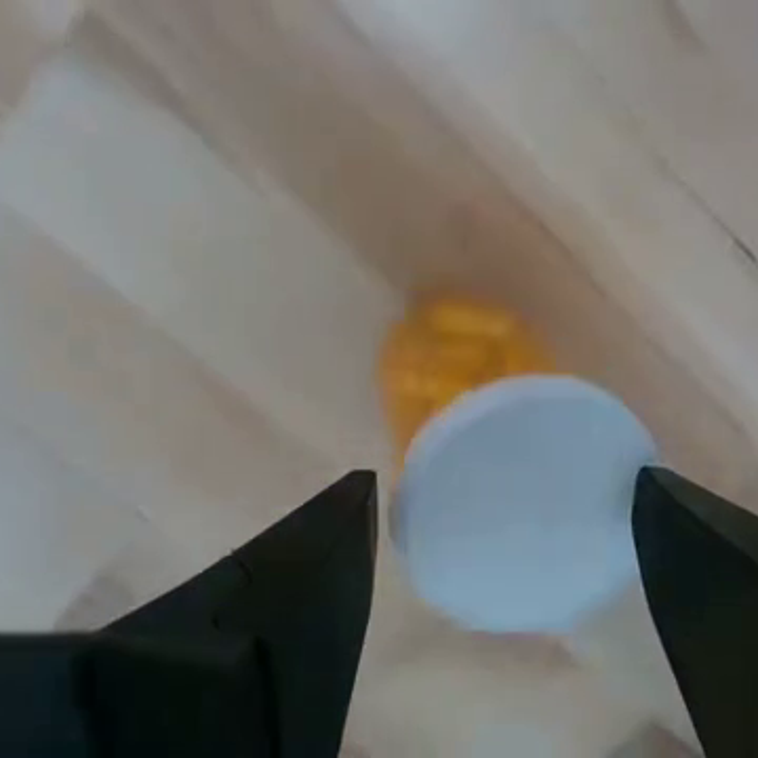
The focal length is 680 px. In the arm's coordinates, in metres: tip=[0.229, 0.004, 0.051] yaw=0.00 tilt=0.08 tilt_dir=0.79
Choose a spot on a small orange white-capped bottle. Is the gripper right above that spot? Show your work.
Small orange white-capped bottle: pixel (512, 474)
Where the gripper would land: (511, 497)
Offset right in the picture: about 0.000 m
Offset up in the picture: about 0.004 m
Picture right, in the arm's axes = (cos(yaw), sin(yaw)) = (cos(0.00), sin(0.00)) = (1.000, 0.000)
Picture up, in the arm's axes = (-sin(yaw), cos(yaw)) = (0.000, 1.000)
Move = offset right * picture right + offset up * picture up = 0.000 * (1.000, 0.000) + 0.004 * (0.000, 1.000) = (0.000, 0.004) m
New position = tip + move = (0.229, 0.004) + (0.000, 0.004) = (0.229, 0.008) m
Distance to move = sqrt(0.000^2 + 0.004^2) = 0.004 m
Lined up (within 0.02 m)? 0.004 < 0.02, so yes
